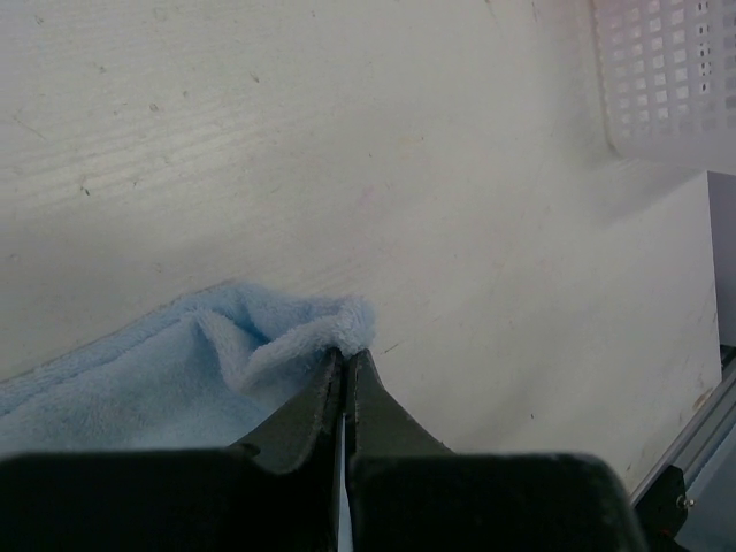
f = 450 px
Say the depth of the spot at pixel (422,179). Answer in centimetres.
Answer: 24.4
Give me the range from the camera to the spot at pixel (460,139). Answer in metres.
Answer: 0.256
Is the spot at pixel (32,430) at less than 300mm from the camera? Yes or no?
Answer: yes
